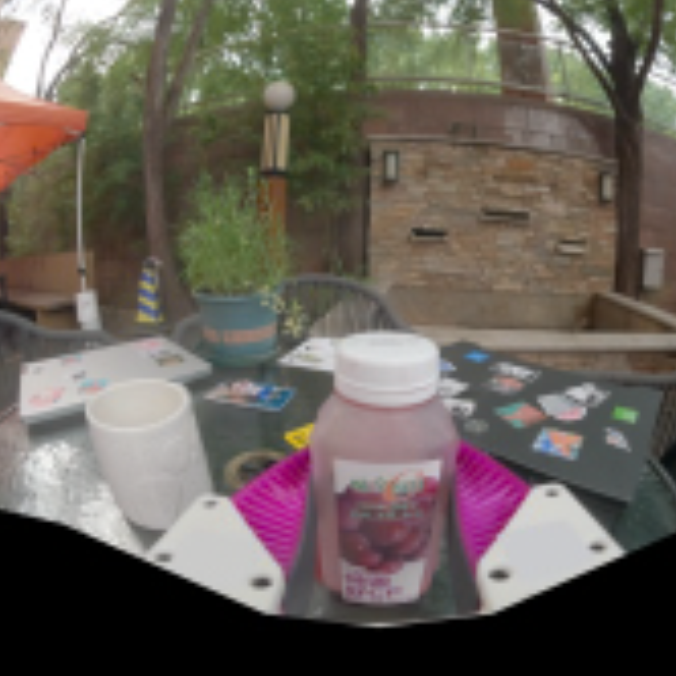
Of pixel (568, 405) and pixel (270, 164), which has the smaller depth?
pixel (568, 405)
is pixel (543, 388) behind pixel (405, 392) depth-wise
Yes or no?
yes
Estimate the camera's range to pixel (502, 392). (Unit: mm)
around 386 mm
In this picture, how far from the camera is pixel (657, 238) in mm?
around 2424 mm
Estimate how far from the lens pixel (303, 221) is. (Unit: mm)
around 2719 mm
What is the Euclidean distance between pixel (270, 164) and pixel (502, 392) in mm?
around 2571 mm
